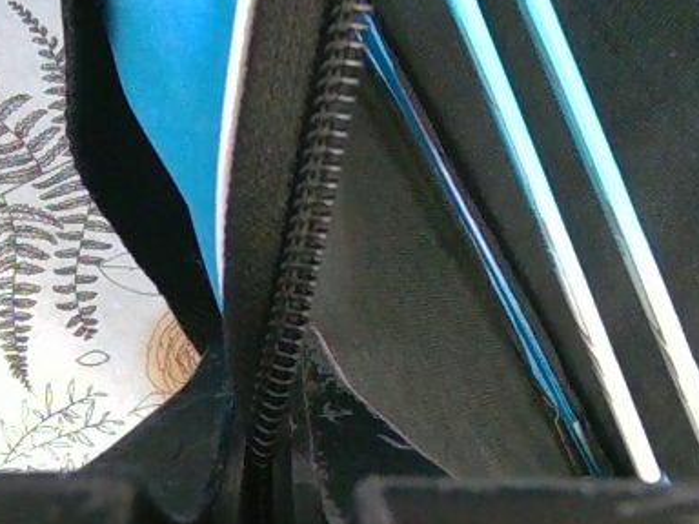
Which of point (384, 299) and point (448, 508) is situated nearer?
point (448, 508)

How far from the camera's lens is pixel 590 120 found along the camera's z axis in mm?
255

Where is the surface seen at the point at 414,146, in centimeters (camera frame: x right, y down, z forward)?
(1.9, -3.5, 23.8)

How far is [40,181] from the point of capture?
22.0cm

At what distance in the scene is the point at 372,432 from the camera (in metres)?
0.09

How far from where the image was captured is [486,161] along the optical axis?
0.799 feet

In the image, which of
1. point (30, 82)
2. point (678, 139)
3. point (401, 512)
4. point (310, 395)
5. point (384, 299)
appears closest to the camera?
point (401, 512)

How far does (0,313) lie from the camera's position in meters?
0.22

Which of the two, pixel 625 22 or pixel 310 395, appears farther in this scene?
pixel 625 22

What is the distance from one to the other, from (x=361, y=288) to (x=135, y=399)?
7.7 cm

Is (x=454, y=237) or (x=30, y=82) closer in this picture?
(x=30, y=82)

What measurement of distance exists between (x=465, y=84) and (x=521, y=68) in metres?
0.02

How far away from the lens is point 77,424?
0.23 metres

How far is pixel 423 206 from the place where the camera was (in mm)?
243

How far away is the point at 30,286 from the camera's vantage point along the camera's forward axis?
0.22 metres

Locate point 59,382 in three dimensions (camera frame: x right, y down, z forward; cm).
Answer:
(-8.6, 3.6, 22.6)

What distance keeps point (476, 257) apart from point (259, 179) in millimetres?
179

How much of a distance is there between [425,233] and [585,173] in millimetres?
56

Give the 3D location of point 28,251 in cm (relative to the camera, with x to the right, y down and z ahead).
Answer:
(-9.3, -0.3, 22.0)

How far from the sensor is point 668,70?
0.27 metres

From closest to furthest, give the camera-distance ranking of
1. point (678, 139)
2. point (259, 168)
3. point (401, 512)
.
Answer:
point (401, 512)
point (259, 168)
point (678, 139)

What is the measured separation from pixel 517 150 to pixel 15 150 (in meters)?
0.15
